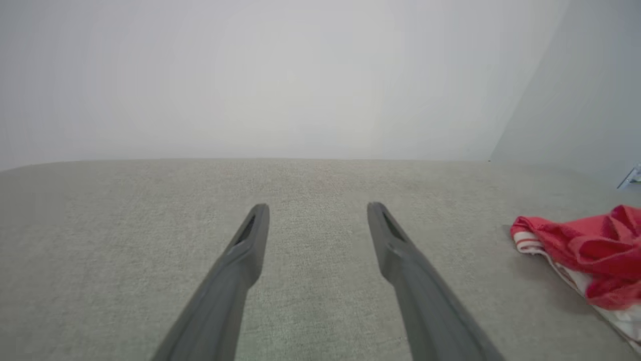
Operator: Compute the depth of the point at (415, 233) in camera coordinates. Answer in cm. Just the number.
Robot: 23.6
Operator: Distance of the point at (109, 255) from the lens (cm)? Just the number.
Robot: 18.6
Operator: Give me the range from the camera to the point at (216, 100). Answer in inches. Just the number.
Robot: 17.6
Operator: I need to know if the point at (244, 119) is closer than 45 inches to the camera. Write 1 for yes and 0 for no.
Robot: 1
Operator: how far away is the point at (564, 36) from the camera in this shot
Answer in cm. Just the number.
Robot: 55.6
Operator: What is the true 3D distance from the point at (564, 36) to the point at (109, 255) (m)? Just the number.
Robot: 0.915
